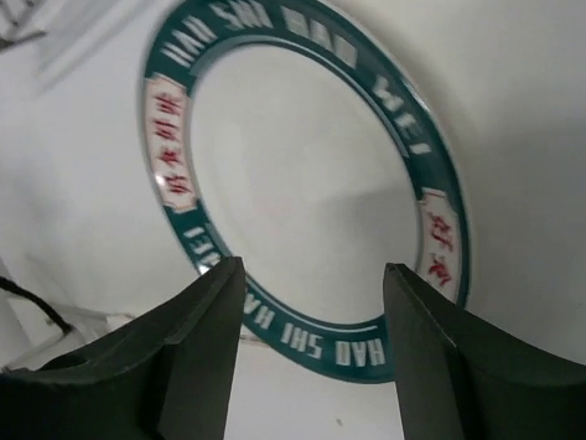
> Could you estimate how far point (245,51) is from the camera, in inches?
7.8 inches
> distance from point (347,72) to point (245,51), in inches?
2.0 inches
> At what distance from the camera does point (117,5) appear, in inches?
9.8 inches
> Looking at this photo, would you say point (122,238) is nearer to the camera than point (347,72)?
nope
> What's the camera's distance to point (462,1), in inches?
5.3 inches
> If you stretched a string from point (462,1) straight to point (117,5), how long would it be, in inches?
7.3 inches
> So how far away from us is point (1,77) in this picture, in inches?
15.9 inches
